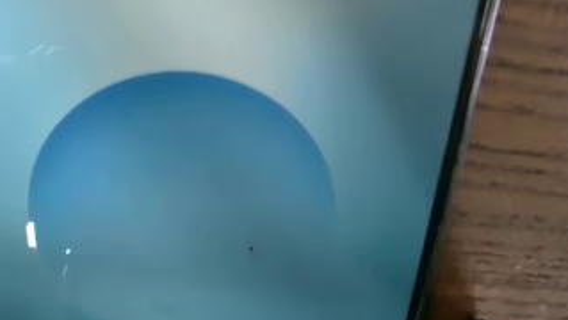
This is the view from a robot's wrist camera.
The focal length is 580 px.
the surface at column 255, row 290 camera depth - 9 cm
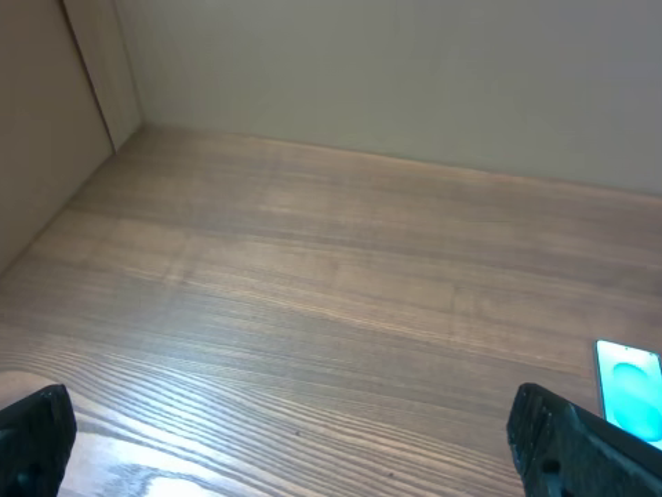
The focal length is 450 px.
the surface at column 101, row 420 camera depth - 48 cm
